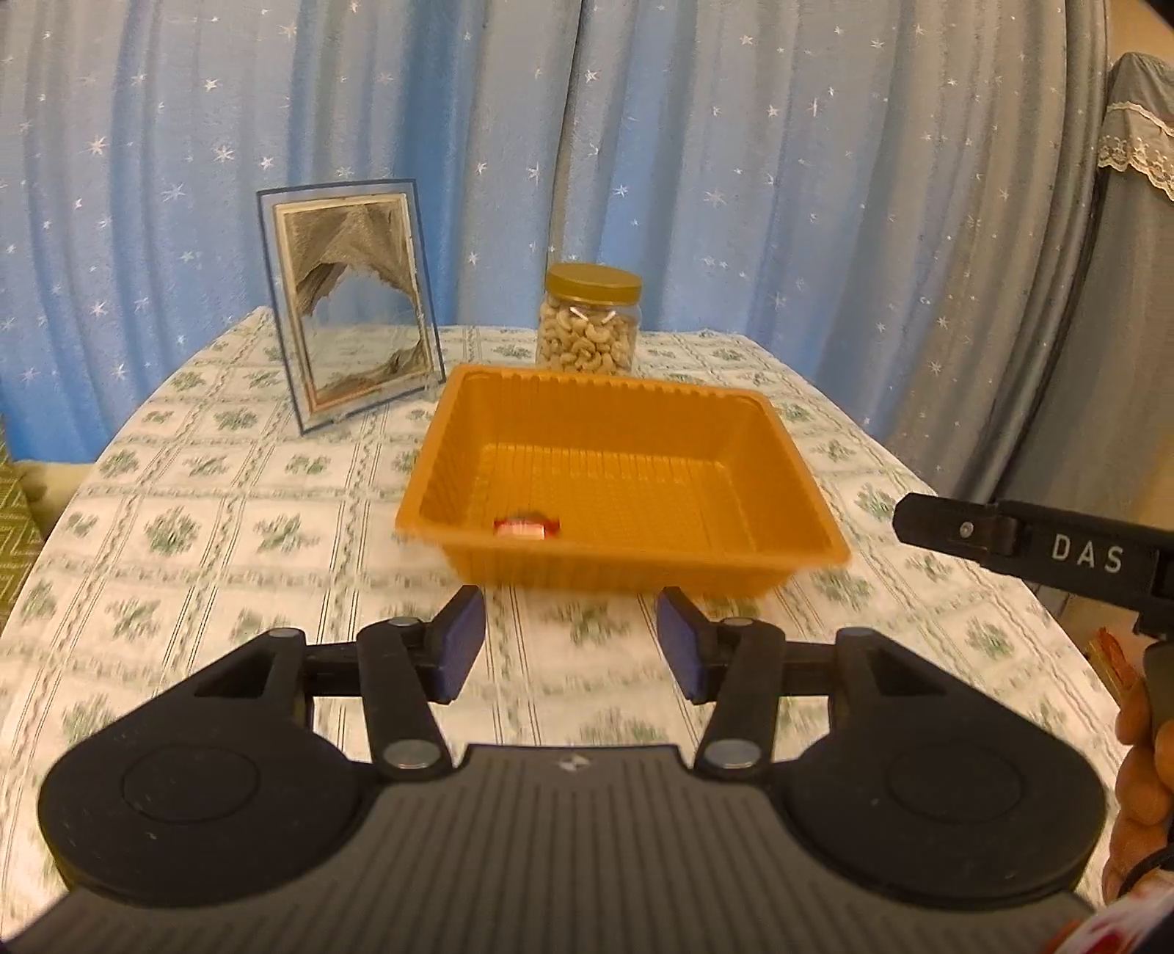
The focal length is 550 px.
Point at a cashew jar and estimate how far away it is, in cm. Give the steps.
Pixel: (587, 323)
Edges: (539, 314), (639, 323)
Apparent span = √((639 − 539)² + (323 − 314)²) = 100 px
Physical span ≈ 9.6 cm
Distance = focal length × physical span ÷ apparent span = 550 × 9.6 ÷ 100 = 52.8 cm
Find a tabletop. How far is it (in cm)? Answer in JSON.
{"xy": [221, 514], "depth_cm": 35.6}
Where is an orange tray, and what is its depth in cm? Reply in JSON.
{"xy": [734, 432], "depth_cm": 47.0}
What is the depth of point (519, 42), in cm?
54.1
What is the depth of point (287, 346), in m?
0.418
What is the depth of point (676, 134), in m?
0.708
